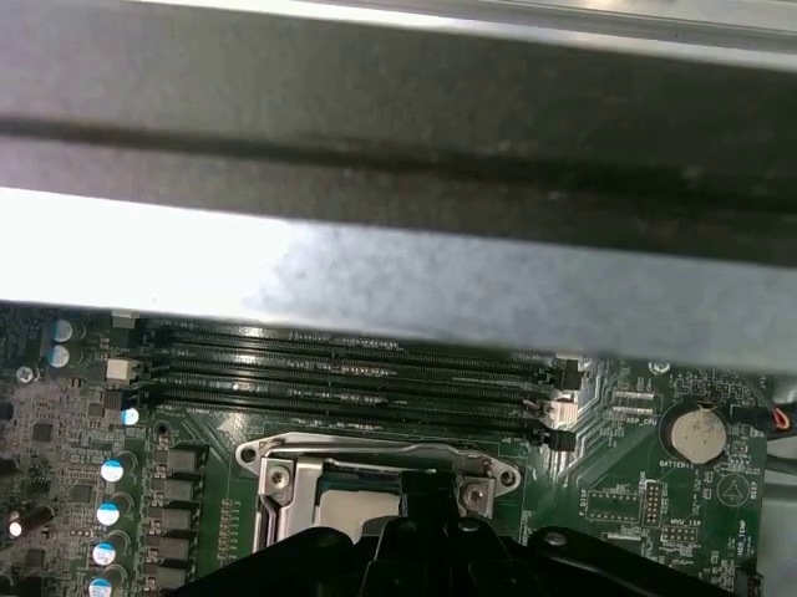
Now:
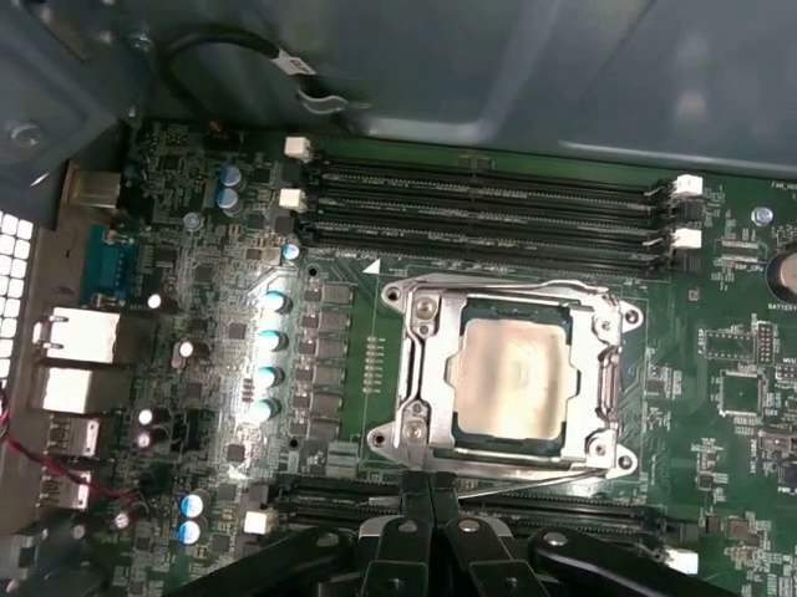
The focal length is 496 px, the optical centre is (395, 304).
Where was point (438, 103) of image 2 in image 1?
hidden
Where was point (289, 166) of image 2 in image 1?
[116, 332]
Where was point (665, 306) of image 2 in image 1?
[546, 465]
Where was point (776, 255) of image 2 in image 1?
[672, 407]
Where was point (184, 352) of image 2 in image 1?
[14, 532]
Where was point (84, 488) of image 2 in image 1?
out of view
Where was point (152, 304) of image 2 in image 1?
out of view
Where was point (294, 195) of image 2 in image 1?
[121, 367]
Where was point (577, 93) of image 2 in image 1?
hidden
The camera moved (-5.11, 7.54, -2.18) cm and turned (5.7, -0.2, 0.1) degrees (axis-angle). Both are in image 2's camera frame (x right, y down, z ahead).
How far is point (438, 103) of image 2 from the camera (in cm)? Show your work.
Same point in image 1: hidden, so can't triangulate
Depth by eye ≈ 18.1 cm
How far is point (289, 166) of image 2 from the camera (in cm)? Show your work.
Same point in image 1: (116, 332)
Lens distortion: small
Corrected for the turn = (116, 332) rotated by (-5.7, 0.2, -0.1) degrees = (115, 382)
Shift in y = 382 - 166 = 216 px
Pixels from centre = 382 - 304 = 78 px
Depth = (focal length × move down - pixels from centre × move ahead) / shift = (496 × 7.54 - 78 × (-2.18)) / 216 = (3739.84 - (-170.04)) / 216 = 3909.88 / 216 = 18.1 cm
